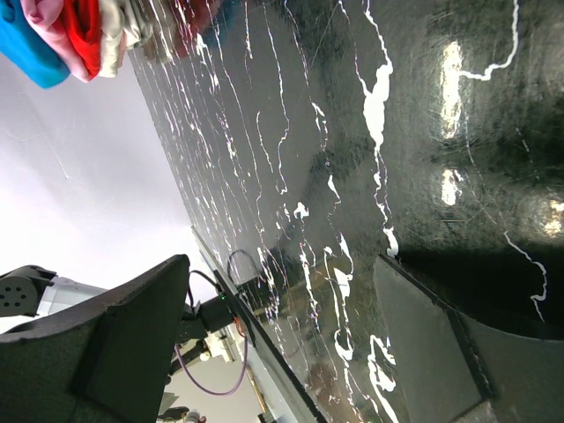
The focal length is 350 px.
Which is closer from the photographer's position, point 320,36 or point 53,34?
point 320,36

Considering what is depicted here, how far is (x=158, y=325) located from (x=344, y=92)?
10.5cm

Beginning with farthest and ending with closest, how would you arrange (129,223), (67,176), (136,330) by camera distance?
(129,223)
(67,176)
(136,330)

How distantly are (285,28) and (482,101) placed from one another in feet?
0.31

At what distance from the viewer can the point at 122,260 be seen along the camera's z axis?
0.86 metres

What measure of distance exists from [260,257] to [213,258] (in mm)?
390

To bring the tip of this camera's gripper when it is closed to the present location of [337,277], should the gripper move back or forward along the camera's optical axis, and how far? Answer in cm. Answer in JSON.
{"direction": "forward", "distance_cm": 5.1}

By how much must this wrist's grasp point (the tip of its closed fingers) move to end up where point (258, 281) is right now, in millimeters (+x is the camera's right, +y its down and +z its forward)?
(-30, 59, 261)

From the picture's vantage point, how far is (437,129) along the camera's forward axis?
0.319ft

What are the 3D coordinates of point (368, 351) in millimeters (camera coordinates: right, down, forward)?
(49, 79, 201)

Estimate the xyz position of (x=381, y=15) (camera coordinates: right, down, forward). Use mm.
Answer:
(28, -58, 99)

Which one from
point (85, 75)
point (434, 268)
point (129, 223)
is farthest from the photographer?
point (129, 223)

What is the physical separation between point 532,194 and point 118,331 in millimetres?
106

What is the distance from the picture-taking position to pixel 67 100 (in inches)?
26.98

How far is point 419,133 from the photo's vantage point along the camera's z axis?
10.4 centimetres

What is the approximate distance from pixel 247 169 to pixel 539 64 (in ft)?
0.73

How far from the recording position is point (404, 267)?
137 millimetres

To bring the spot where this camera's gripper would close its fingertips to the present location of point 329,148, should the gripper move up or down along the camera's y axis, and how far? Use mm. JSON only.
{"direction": "up", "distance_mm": 49}

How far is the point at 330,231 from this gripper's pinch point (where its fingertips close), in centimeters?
4.6

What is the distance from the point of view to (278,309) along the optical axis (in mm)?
375

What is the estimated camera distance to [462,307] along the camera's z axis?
86 millimetres

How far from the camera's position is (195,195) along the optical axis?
0.60 meters

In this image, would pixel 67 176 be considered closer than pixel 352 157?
No

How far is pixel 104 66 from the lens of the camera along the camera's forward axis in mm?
541

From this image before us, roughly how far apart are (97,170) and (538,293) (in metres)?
0.83

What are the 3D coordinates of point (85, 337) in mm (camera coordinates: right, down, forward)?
(-42, 25, 71)

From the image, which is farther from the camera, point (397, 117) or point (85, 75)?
point (85, 75)
